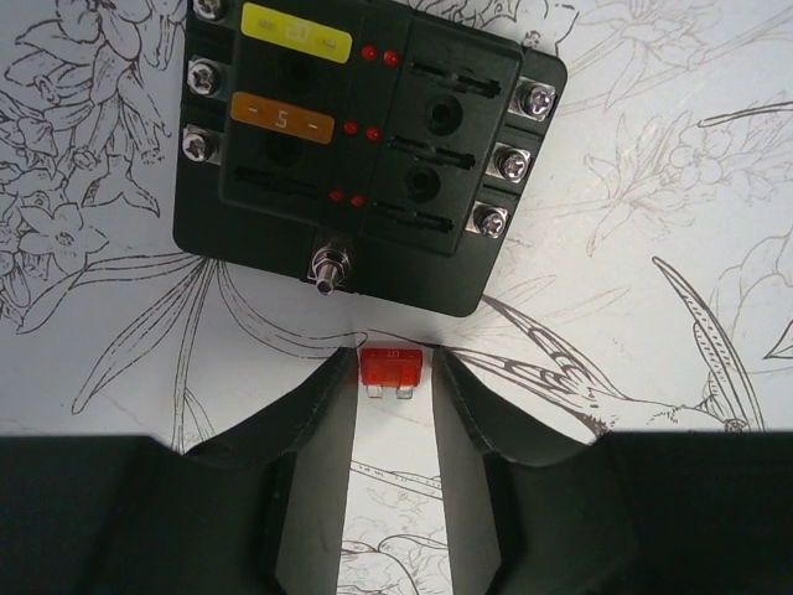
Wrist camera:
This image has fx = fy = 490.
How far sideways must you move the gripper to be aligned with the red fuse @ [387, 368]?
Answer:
0.3 centimetres right
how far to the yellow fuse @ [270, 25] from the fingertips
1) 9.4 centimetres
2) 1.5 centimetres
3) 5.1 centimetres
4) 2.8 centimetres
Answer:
1
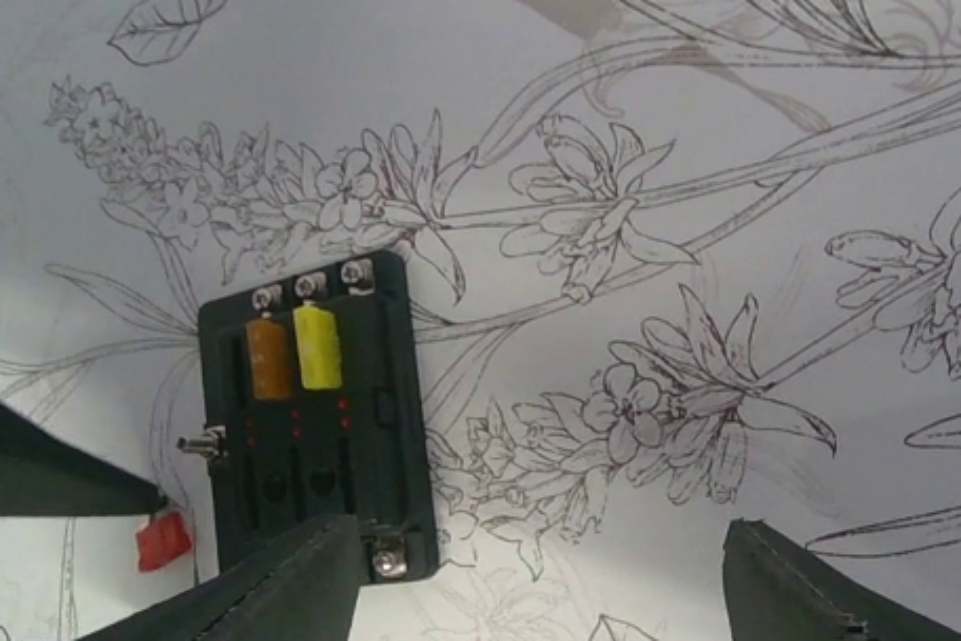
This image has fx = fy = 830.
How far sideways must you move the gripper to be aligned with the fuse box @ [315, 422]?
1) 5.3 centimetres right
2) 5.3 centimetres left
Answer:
2
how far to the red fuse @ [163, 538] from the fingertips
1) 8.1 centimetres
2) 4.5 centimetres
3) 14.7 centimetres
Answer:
3
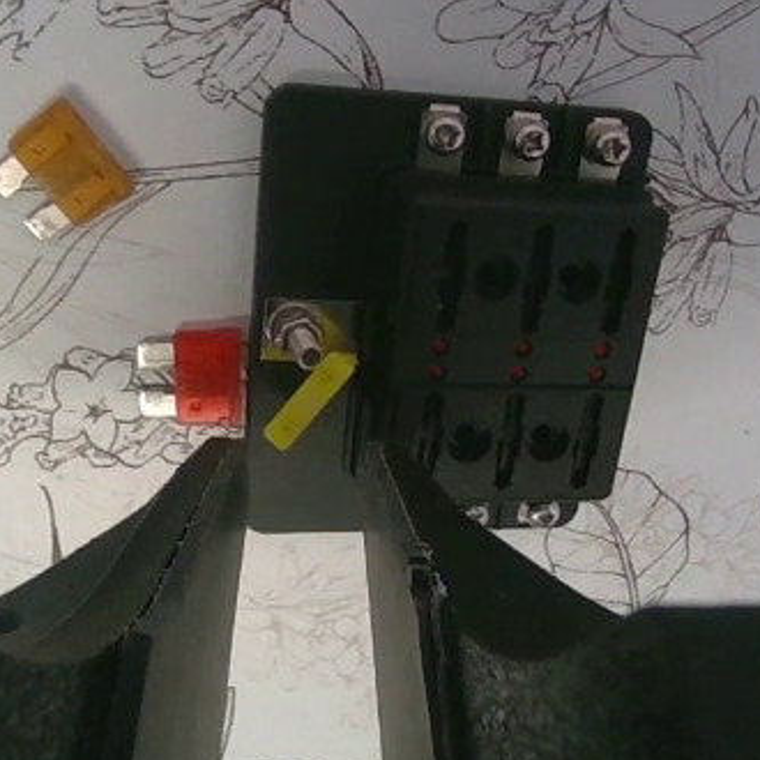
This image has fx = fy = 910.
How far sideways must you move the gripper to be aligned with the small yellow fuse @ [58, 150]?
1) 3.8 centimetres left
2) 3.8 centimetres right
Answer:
1
